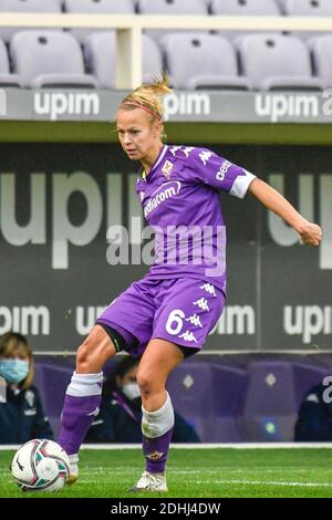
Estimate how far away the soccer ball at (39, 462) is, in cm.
669.1
